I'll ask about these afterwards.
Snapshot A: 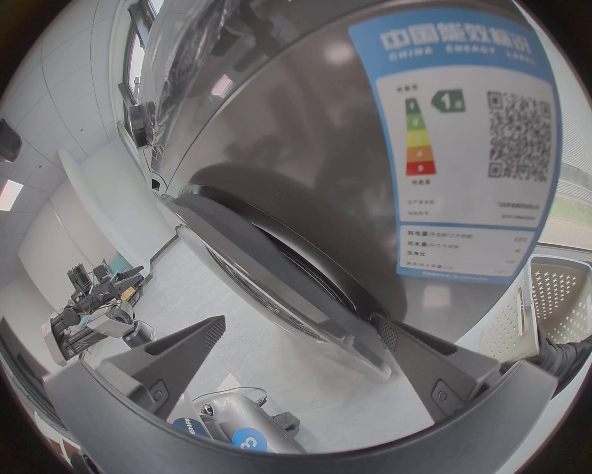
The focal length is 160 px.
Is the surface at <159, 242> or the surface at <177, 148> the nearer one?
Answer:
Going with the surface at <177, 148>.
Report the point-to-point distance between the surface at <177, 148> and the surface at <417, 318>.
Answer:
roughly 23.4 centimetres
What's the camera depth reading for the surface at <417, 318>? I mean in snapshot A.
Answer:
I'd estimate 9.5 centimetres.
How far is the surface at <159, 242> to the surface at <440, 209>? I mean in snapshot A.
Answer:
About 347.0 centimetres, straight-line.
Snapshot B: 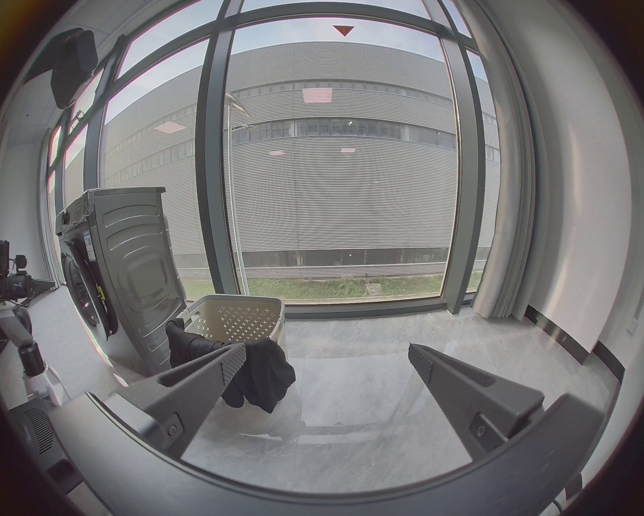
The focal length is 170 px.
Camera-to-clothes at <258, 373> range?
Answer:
It's about 39.1 centimetres away.
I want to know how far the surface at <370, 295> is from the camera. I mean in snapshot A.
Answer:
Looks like 10.7 centimetres.
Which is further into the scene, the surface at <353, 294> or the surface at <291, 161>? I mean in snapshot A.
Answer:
The surface at <353, 294>, it's more distant.
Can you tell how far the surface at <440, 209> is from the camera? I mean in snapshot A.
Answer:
4.3 centimetres from the camera.
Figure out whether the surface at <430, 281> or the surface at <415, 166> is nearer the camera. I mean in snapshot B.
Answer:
That would be the surface at <415, 166>.
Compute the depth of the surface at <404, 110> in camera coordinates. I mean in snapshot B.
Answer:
Roughly 73.7 centimetres.
